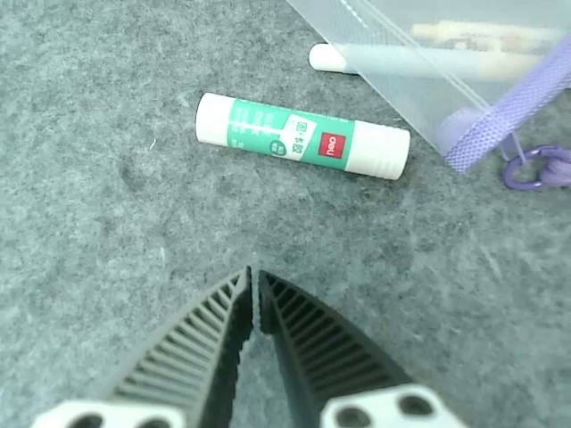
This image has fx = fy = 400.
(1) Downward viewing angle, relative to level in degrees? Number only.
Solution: 72
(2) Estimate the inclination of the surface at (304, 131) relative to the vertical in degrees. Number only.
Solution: 74
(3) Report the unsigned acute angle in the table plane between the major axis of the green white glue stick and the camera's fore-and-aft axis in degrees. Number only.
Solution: 78
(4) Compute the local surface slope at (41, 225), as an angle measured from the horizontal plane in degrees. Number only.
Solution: 0
